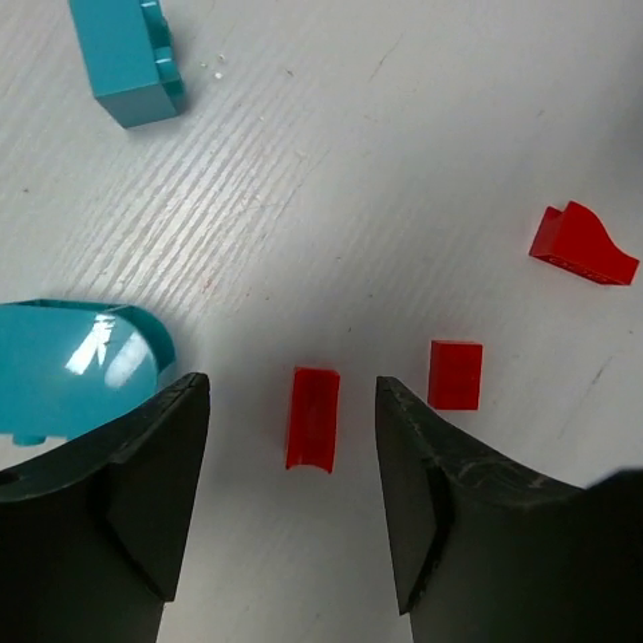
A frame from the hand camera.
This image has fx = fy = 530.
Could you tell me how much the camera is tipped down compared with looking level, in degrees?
82°.
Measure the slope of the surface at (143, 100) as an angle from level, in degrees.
89°.
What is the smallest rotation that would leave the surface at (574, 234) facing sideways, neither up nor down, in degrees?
86°.
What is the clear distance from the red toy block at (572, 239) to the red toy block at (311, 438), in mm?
81 mm.
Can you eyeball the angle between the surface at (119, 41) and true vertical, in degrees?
89°.
